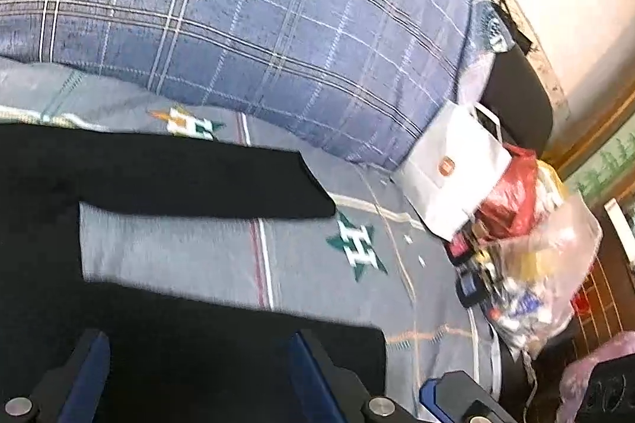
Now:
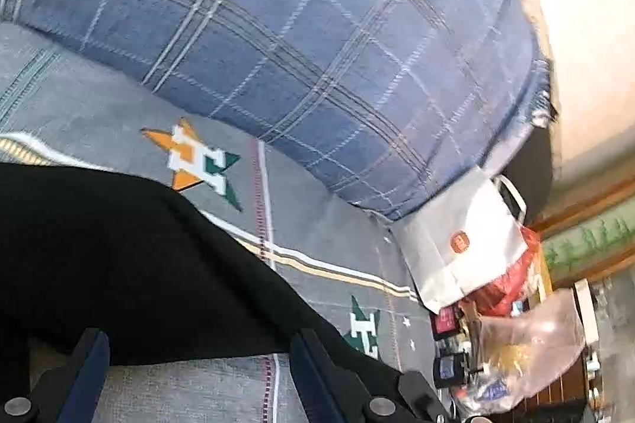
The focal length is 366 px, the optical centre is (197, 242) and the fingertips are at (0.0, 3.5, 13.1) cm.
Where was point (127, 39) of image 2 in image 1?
[128, 59]
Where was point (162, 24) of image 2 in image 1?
[148, 43]
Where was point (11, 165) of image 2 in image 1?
[64, 129]
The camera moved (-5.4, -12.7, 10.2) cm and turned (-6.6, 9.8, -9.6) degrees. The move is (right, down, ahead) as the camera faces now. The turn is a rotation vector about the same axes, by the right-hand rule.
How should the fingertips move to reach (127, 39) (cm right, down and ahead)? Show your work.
Match in image 1: (128, 59)
Lens distortion: too large to triangulate
Depth ≈ 28.2 cm
Right of the camera ≈ -6.2 cm
Down from the camera ≈ -17.9 cm
From the fingertips = (right, down, depth) - fingertips = (-6.2, -17.9, 28.2) - (0.0, 3.5, 13.1) = (-6.2, -21.4, 15.1) cm
Between the fingers? no
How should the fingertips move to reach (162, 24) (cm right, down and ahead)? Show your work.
Match in image 1: (148, 43)
Lens distortion: too large to triangulate
Depth ≈ 27.4 cm
Right of the camera ≈ -3.0 cm
Down from the camera ≈ -18.8 cm
From the fingertips = (right, down, depth) - fingertips = (-3.0, -18.8, 27.4) - (0.0, 3.5, 13.1) = (-3.0, -22.3, 14.3) cm
Between the fingers? no
